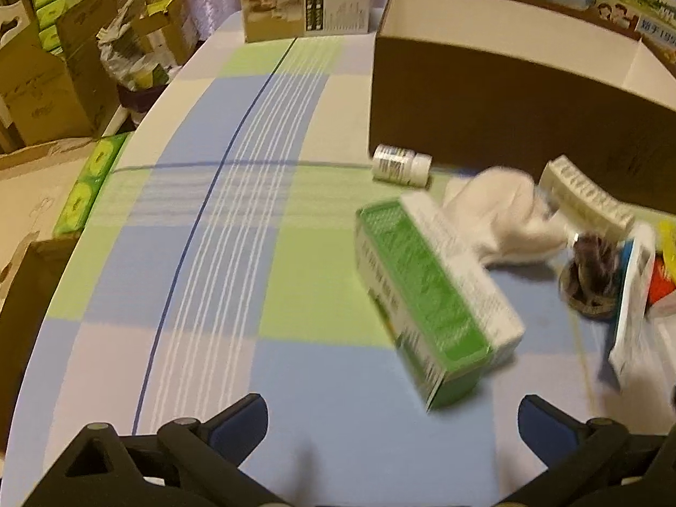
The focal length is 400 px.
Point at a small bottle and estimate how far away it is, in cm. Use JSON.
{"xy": [402, 166], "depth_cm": 31.9}
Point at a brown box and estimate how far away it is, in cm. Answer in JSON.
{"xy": [486, 76], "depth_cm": 26.4}
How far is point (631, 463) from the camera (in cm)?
7.9
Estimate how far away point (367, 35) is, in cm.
49.7
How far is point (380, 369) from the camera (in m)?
0.248
